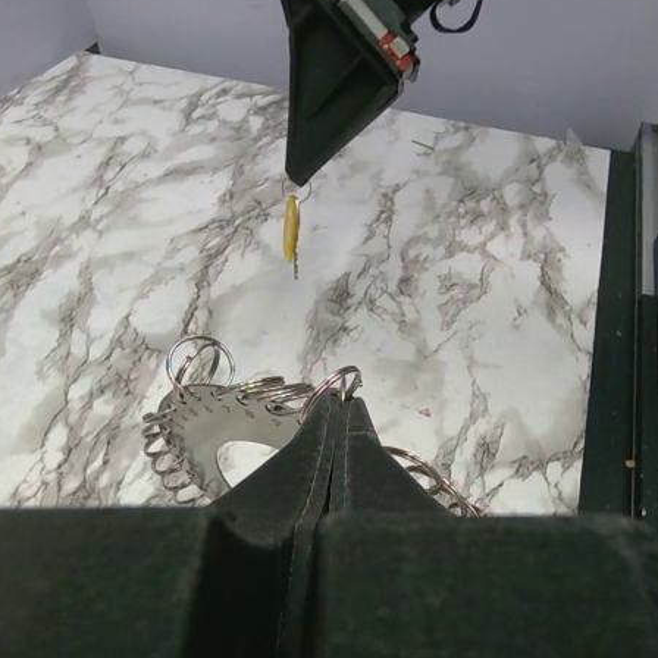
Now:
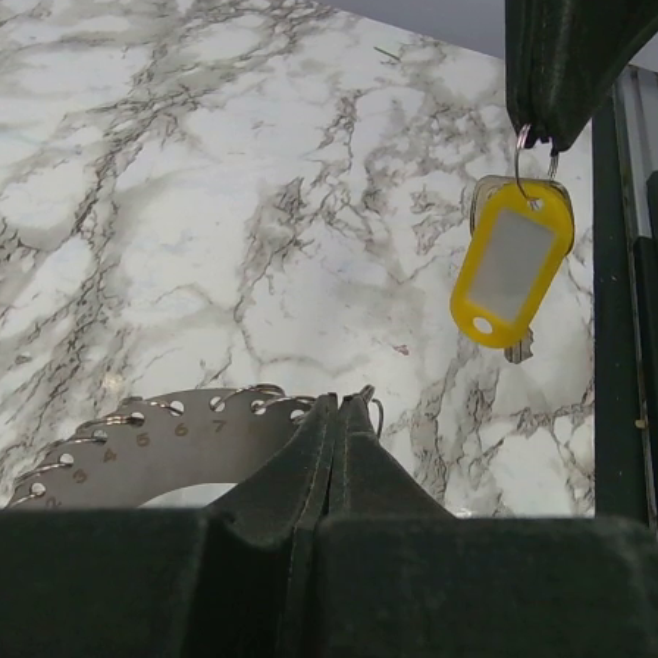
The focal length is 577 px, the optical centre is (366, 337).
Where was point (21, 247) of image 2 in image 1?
[148, 350]
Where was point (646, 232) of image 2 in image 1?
[649, 290]
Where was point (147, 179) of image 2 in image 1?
[232, 286]
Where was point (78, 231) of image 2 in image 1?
[185, 333]
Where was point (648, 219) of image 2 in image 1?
[653, 277]
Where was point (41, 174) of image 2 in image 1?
[158, 290]
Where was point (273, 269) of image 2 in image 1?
[327, 353]
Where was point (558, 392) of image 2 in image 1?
[553, 441]
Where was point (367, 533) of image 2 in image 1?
on the gripper
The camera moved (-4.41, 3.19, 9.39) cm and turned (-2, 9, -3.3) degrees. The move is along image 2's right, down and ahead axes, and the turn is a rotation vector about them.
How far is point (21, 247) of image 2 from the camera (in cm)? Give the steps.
In image 1: (148, 350)
Lens distortion: small
With the camera's turn undone = (148, 350) rotated by (2, -9, 3.3) degrees = (37, 314)
Shift in y = 314 - 247 = 67 px
Pixels from centre = 314 - 337 = -23 px
Depth = (focal length · move down - pixels from centre · move ahead) / shift = (577 · 3.19 - (-23) · 9.39) / 67 = (1840.63 - (-215.97)) / 67 = 2056.6 / 67 = 30.7 cm
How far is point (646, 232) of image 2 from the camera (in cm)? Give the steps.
In image 1: (649, 290)
Lens distortion: small
With the camera's turn undone = (649, 290) rotated by (2, -9, 3.3) degrees = (547, 286)
Shift in x = 547 - 646 = -99 px
Pixels from centre = 547 - 366 = 181 px
Depth = (focal length · move right - pixels from centre · move ahead) / shift = (577 · (-4.41) - 181 · 9.39) / (-99) = (-2544.57 - 1699.59) / (-99) = -4244.16 / (-99) = 42.9 cm
